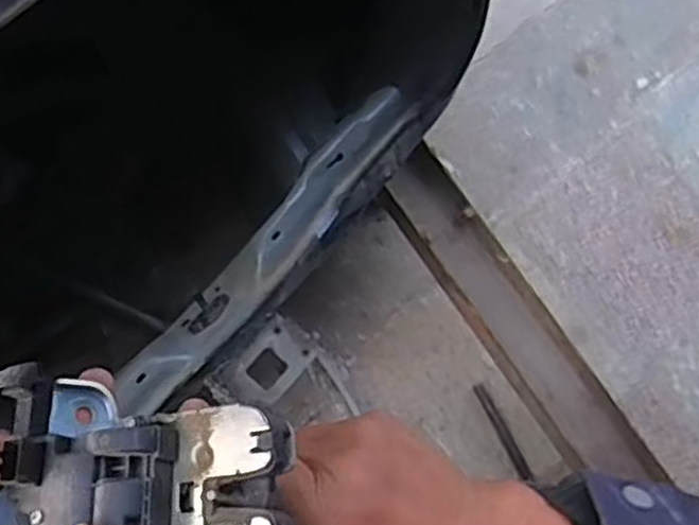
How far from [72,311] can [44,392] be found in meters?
1.067

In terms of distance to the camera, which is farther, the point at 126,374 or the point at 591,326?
the point at 591,326

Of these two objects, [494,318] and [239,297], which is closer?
[239,297]

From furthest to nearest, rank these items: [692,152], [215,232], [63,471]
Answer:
1. [692,152]
2. [215,232]
3. [63,471]

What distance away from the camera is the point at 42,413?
326 millimetres

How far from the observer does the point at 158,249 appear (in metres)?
1.395

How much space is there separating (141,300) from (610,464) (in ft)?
2.906

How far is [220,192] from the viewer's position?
1.390 m

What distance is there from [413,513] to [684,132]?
163.0 centimetres

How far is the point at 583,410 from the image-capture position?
141.7cm

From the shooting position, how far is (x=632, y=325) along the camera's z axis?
162.8cm

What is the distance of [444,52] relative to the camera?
105.1 centimetres

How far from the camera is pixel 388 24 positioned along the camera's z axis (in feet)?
3.585

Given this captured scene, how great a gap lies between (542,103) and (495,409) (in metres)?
0.683

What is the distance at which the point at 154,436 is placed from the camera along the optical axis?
12.08 inches

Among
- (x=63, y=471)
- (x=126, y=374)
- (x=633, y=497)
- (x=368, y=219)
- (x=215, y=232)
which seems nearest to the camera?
(x=63, y=471)

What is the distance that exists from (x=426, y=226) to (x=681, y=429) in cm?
65.4

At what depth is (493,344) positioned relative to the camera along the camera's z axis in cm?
138.7

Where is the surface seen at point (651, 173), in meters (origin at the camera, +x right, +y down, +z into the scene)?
(0.632, -0.190, 1.739)

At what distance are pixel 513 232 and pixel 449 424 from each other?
0.418 meters

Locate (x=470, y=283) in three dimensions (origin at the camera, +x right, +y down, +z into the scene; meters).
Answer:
(0.209, 0.038, 1.407)

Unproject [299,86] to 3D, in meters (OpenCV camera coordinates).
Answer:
(-0.088, -0.297, 1.289)

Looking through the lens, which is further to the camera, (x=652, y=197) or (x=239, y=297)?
(x=652, y=197)
